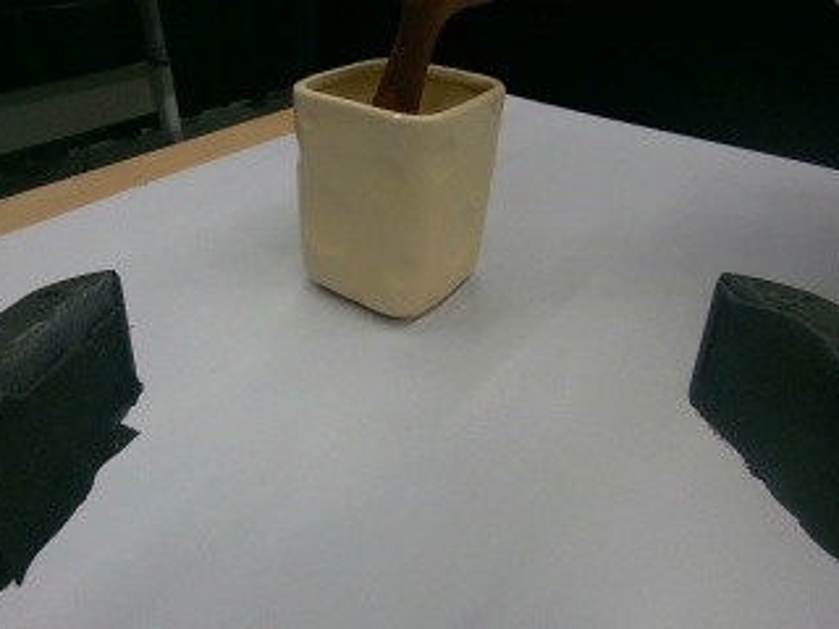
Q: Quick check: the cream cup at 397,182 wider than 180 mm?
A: no
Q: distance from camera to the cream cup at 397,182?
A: around 0.247 m
